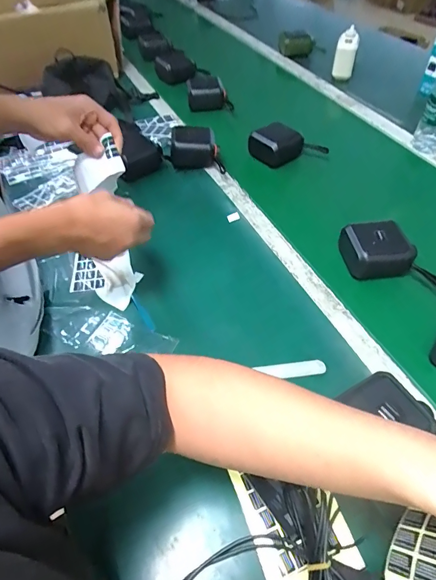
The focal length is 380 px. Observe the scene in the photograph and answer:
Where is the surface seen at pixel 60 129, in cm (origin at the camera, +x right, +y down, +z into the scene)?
(-21.7, -22.2, 52.3)

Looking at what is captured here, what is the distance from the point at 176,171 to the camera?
808mm

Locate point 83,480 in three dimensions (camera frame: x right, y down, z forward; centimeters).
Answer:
(-8.5, 12.0, 23.8)

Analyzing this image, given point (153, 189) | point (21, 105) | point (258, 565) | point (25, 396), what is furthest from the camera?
point (153, 189)

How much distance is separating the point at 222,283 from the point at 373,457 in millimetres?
445

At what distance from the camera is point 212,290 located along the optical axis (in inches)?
25.86

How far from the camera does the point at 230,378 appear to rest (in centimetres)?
31.3

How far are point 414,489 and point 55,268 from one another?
1.857 feet

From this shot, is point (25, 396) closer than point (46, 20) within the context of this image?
Yes

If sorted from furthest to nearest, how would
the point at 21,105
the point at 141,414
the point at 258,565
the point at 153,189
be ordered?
the point at 153,189
the point at 21,105
the point at 258,565
the point at 141,414

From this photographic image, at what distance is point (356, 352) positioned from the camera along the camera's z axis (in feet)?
1.712

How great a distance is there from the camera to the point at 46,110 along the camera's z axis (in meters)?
0.501

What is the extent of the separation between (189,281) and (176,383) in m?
0.360

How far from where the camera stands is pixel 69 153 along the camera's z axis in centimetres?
85.1

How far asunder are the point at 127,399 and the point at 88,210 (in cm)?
25.4

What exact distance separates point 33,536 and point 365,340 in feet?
1.480

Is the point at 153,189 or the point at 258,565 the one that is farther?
the point at 153,189

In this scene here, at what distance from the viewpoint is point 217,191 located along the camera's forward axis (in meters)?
0.724

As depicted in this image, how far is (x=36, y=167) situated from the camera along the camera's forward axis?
32.74 inches

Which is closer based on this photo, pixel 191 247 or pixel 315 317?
pixel 315 317

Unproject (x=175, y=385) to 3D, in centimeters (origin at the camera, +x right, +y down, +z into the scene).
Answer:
(-3.6, 8.0, 31.8)

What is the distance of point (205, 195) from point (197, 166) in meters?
0.117

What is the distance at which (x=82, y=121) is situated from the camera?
537 mm
